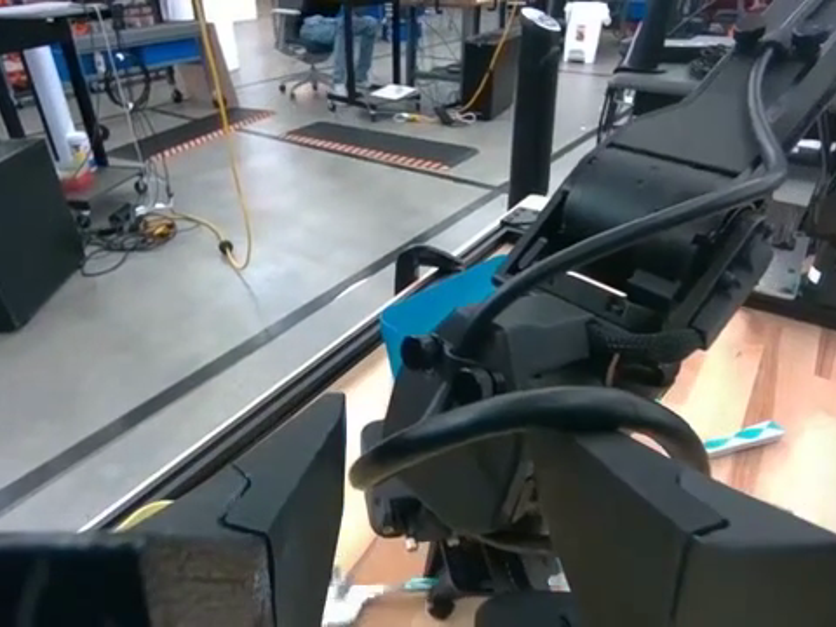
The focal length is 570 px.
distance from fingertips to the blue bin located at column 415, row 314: 16.2in.
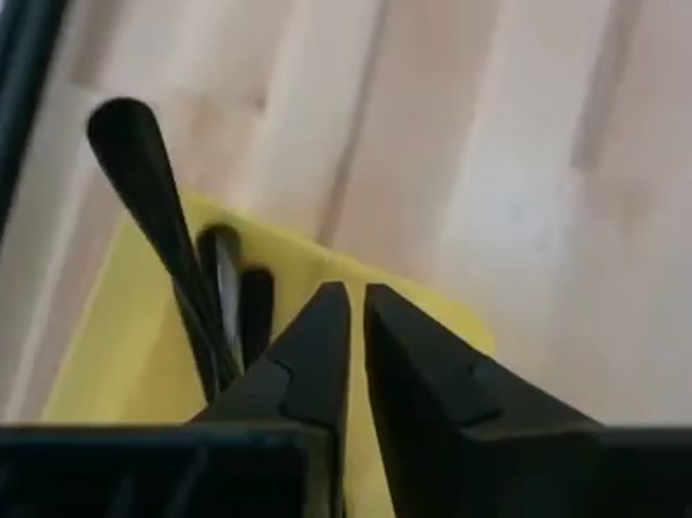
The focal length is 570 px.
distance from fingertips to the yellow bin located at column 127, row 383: 6.7in.
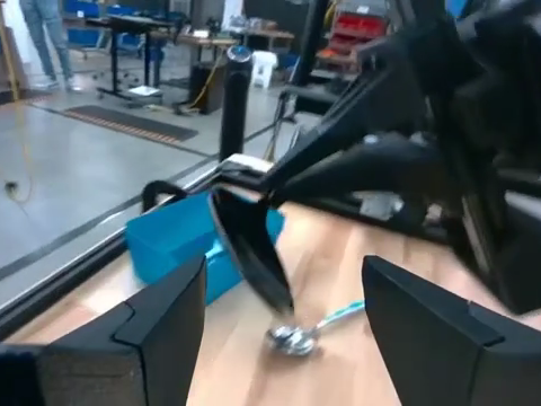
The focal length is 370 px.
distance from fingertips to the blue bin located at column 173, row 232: 15.8in.
